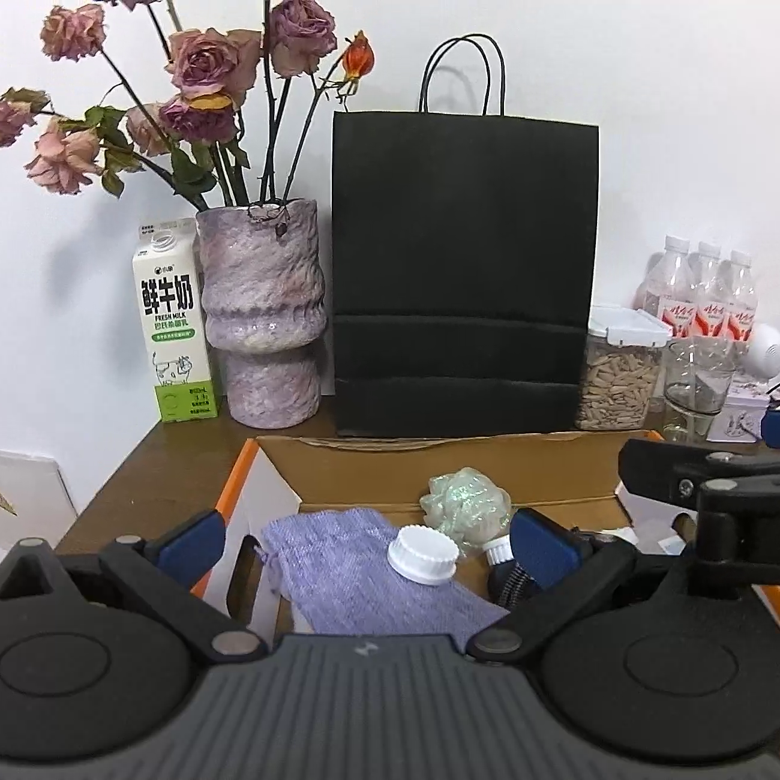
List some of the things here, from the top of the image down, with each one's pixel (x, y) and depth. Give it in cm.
1. dried pink rose: [302, 34], 25.4 cm
2. dried pink rose: [210, 62], 24.3 cm
3. dried pink rose: [188, 123], 27.7 cm
4. dried pink rose: [143, 132], 36.9 cm
5. dried pink rose: [62, 162], 27.0 cm
6. white plastic cap: [682, 246], 42.4 cm
7. black paper bag: [464, 246], 39.7 cm
8. milk carton: [167, 279], 44.3 cm
9. clear plastic bottle: [670, 285], 44.3 cm
10. purple ceramic vase: [263, 288], 41.2 cm
11. clear plastic bottle: [710, 318], 44.9 cm
12. clear plastic food container: [624, 347], 42.3 cm
13. crumpled clear plastic bag: [465, 505], 29.7 cm
14. white plastic cap: [497, 551], 28.0 cm
15. white plastic cap: [423, 555], 23.9 cm
16. purple cloth: [334, 566], 23.7 cm

